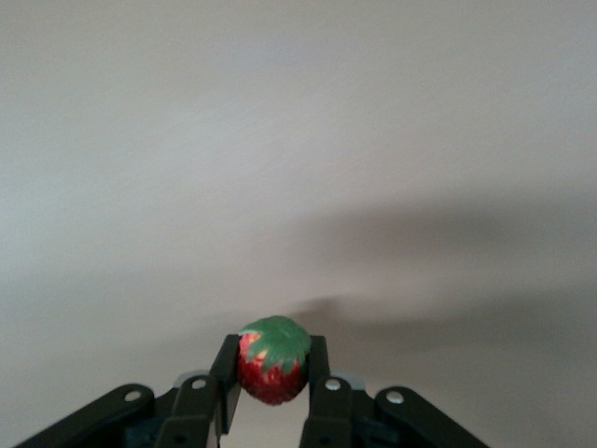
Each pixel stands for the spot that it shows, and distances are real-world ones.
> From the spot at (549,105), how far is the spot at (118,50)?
From the spot at (549,105) to the spot at (118,50) it is 21.5 cm.
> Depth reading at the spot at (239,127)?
In camera coordinates, the spot at (239,127) has a depth of 18.5 cm.
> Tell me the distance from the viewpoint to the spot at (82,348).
From the lens, the spot at (82,348) is about 21.3 cm away.
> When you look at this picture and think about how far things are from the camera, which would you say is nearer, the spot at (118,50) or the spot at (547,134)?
Of the spot at (118,50) and the spot at (547,134), the camera is closer to the spot at (547,134).
